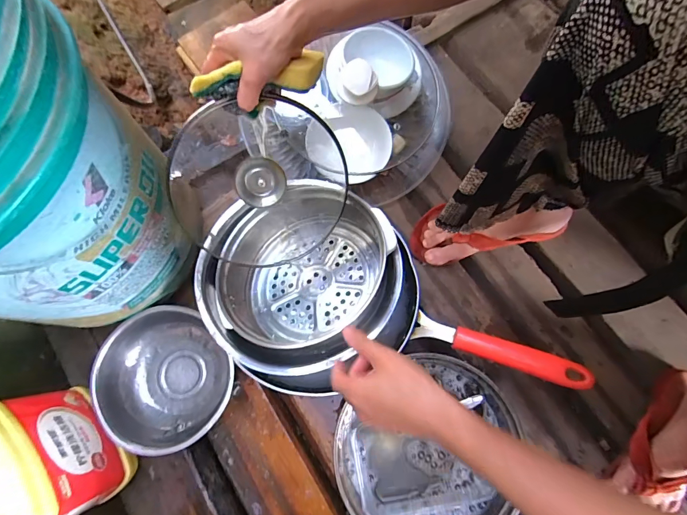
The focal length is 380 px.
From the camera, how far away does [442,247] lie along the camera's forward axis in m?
0.558

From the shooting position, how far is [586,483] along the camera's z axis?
251mm

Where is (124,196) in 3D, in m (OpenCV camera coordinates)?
(-0.220, -0.061, 0.379)

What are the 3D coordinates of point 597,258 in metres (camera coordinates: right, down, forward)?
(0.389, 0.001, 0.577)

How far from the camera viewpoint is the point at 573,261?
1.927 feet

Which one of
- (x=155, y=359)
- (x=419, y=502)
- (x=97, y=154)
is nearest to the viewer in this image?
(x=97, y=154)

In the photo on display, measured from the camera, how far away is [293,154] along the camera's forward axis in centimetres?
61.0

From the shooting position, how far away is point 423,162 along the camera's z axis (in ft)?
2.030

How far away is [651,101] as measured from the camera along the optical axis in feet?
0.728

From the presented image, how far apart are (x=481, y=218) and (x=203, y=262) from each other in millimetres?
346

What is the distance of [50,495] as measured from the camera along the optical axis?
376 mm

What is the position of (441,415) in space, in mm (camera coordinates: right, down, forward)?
(76, 122, 292)

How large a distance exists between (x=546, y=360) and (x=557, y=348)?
11.9 cm

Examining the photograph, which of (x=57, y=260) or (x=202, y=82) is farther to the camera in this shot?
(x=202, y=82)

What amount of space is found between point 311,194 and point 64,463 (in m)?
0.422

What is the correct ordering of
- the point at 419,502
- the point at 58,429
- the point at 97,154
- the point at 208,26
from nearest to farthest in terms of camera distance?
1. the point at 97,154
2. the point at 58,429
3. the point at 419,502
4. the point at 208,26

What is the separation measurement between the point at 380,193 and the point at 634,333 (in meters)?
0.427

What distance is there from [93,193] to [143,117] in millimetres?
1484

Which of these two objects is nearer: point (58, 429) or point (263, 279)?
point (58, 429)

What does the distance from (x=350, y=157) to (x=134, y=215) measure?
0.371 meters

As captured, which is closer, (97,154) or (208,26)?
(97,154)

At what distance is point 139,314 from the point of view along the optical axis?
518 millimetres

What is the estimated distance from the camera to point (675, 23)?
18.5 cm
